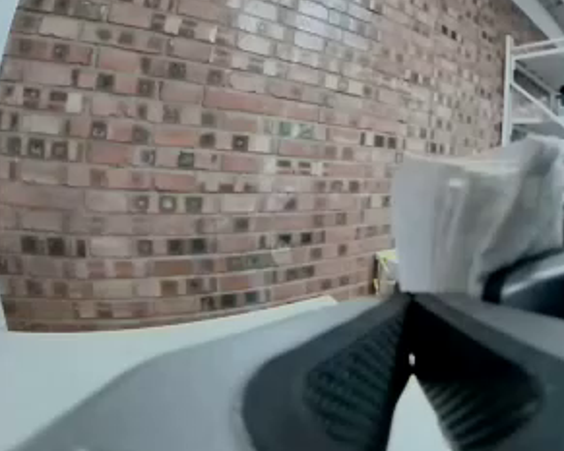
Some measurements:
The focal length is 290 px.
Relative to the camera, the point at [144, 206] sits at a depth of 33 inches.
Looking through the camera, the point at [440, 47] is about 41 inches away.
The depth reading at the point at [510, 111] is 48 inches.
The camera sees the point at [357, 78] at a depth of 37 inches.
